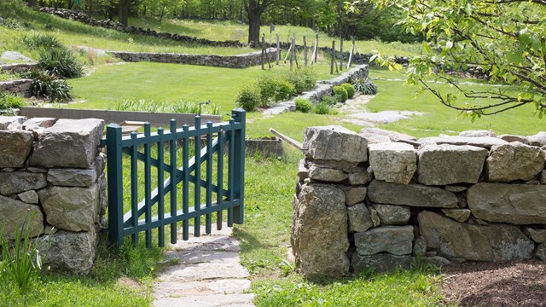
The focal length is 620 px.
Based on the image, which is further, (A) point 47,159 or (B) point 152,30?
(B) point 152,30

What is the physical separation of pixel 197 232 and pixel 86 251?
1.56 meters

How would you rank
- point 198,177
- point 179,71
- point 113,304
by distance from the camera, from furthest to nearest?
1. point 179,71
2. point 198,177
3. point 113,304

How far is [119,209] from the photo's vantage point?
561 cm

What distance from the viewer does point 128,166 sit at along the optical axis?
925 cm

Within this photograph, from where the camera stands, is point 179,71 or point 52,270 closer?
point 52,270

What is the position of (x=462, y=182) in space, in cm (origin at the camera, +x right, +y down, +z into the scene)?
(160, 25, 526)

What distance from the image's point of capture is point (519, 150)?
5.09 meters

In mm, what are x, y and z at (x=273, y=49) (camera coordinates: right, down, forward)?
(22, -5462, 32812)

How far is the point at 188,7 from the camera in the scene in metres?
62.2

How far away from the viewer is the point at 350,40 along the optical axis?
47.7 meters

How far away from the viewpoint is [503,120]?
1755cm

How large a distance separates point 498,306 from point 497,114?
15624mm

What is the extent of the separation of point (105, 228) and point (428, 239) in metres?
2.91

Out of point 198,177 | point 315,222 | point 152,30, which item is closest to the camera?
point 315,222

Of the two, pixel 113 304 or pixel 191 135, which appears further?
pixel 191 135

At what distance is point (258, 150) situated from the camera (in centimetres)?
1020

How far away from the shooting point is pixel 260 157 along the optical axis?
10.0 metres

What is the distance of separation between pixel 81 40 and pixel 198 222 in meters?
23.2

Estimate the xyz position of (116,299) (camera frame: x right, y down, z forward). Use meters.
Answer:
(-1.17, 1.09, 4.64)

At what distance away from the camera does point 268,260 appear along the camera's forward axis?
6.09 metres

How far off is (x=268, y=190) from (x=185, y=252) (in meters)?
2.35

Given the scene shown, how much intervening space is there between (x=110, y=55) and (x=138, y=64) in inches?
51.2
